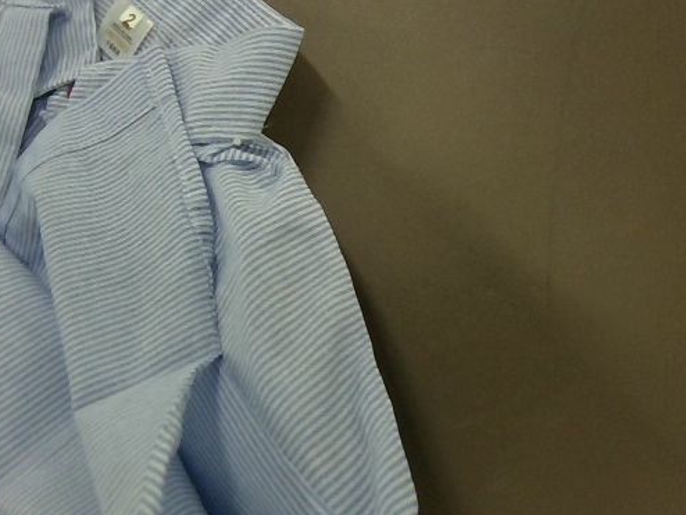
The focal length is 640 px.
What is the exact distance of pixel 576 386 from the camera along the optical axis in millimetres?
224

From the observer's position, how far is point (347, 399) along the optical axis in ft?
0.586

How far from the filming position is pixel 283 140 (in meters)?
0.258

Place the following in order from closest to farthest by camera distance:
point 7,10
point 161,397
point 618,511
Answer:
1. point 161,397
2. point 618,511
3. point 7,10

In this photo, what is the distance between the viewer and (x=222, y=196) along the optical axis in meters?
0.211

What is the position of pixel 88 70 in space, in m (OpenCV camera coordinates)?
(-0.095, -0.070, 0.238)

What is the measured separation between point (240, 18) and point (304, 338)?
13.1 cm

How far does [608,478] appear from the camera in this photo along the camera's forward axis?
0.721 feet

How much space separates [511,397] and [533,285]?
0.134 ft

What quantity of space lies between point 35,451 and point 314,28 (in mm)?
186

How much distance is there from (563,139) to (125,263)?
0.160m

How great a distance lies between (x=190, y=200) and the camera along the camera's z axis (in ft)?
0.691

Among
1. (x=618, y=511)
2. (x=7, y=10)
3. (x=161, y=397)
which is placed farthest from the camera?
(x=7, y=10)

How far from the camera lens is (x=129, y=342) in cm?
20.2

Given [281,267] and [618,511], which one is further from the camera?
[618,511]

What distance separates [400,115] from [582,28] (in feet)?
0.243

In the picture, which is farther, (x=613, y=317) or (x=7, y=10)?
(x=7, y=10)

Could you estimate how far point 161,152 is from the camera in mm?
217

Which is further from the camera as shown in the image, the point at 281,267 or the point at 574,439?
the point at 574,439

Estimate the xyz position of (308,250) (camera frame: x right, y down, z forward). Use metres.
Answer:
(-0.011, -0.002, 0.199)

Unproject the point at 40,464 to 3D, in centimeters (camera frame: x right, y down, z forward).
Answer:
(-9.2, 6.3, 19.6)

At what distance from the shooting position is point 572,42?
0.237m

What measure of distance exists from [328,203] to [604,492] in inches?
5.58
